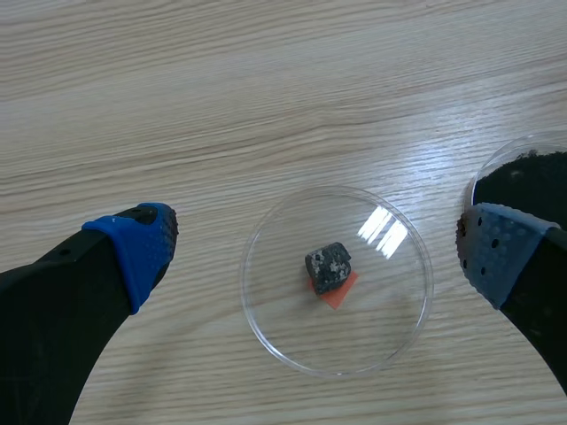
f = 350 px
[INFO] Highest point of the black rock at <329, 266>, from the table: 16 millimeters.
